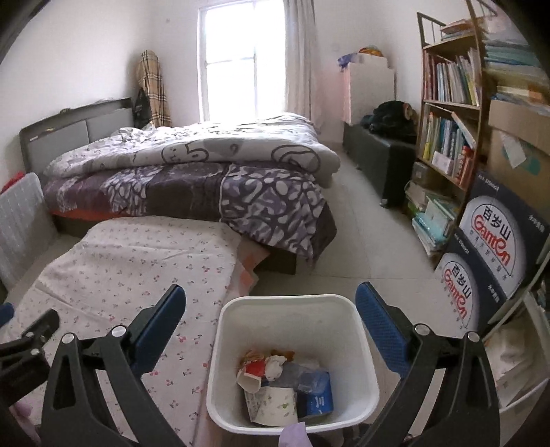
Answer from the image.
range delta pixel (355, 153) minus pixel (220, 228) = 1.17 metres.
lens-to-pixel (262, 57) distance = 1.91 metres.
depth to pixel (347, 102) = 1.68 metres.
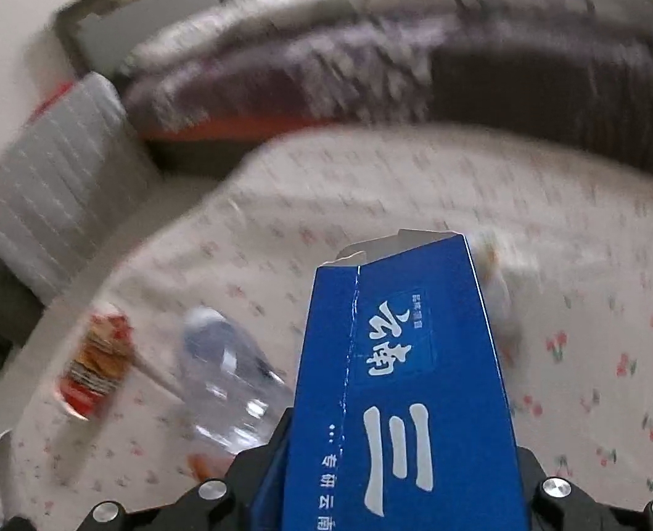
range delta pixel (483, 273) minus pixel (436, 276) = 0.08 metres.
lens-to-pixel (583, 357) distance = 0.17 metres.
depth to pixel (348, 103) = 0.52 metres.
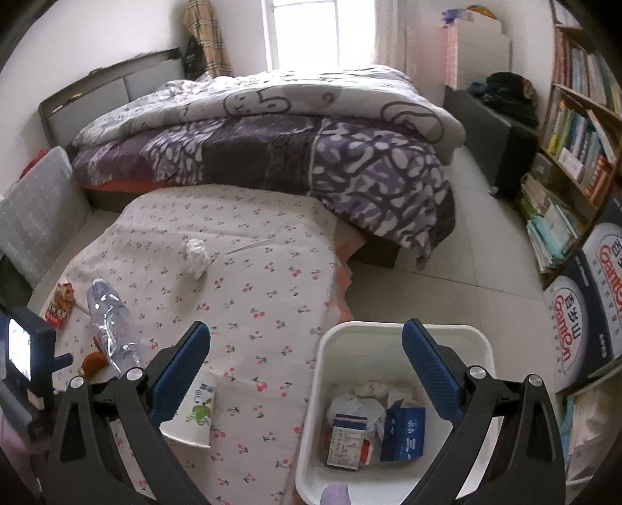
range delta pixel (446, 260) minus pixel (340, 235) = 0.16 metres.
lens-to-pixel (251, 150) distance = 0.45 metres.
depth to pixel (253, 329) = 0.27 metres.
